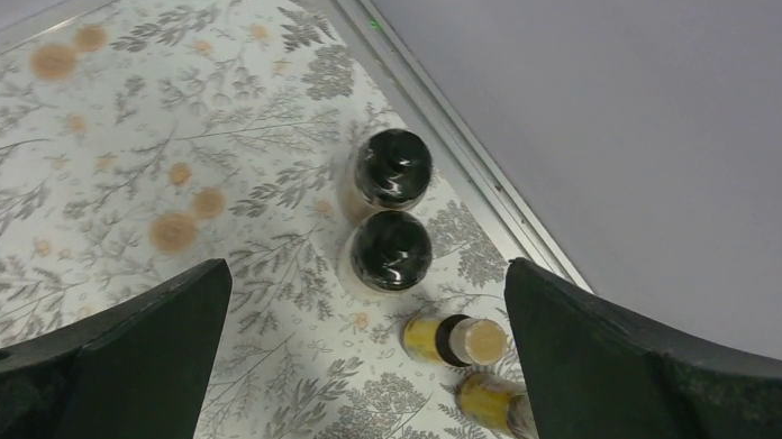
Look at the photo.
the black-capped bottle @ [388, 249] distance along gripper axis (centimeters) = 10.5
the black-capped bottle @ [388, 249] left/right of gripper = right
